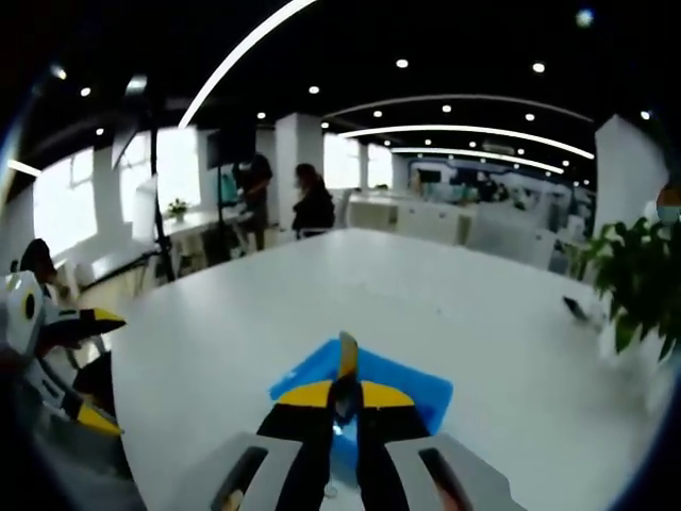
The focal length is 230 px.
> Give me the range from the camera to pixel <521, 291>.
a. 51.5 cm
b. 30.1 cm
a. 51.5 cm
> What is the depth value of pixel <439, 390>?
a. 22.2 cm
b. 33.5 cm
a. 22.2 cm
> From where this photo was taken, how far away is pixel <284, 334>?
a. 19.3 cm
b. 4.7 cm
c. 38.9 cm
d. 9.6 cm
c. 38.9 cm
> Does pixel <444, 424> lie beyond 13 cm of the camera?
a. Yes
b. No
a. Yes
